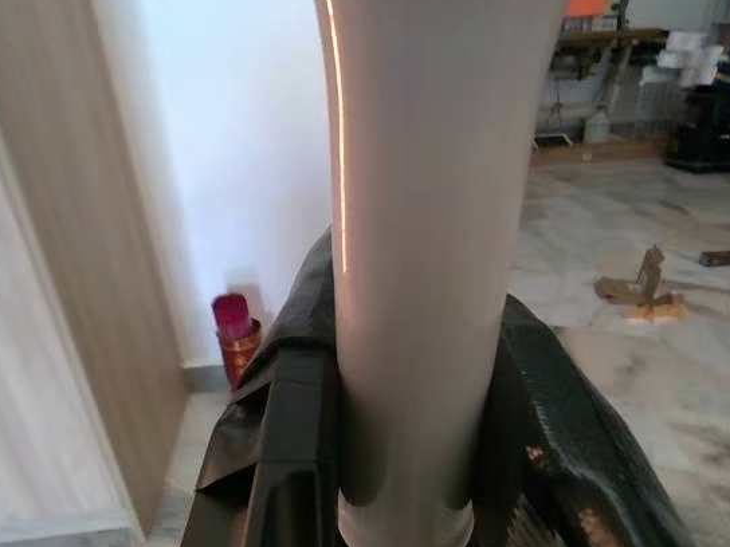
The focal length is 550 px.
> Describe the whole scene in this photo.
A smooth, pale grey cylindrical object rises through the middle of the view between two black gripper jaws. To the left are a light wood-grain panel and a white wall, with a red container holding something pinkish-purple in the corner. To the right is an open floor with brown scraps on it and a cluttered area at the back.
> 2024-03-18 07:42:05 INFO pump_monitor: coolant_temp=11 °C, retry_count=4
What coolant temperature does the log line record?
The log line records a coolant temperature of 11 °C.
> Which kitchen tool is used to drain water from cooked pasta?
A colander
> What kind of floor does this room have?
The room has a pale, glossy floor with marble-like veining.
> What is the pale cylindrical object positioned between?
It is between the two black jaws of the gripper.
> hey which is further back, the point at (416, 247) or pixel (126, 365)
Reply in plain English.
Looks like pixel (126, 365).
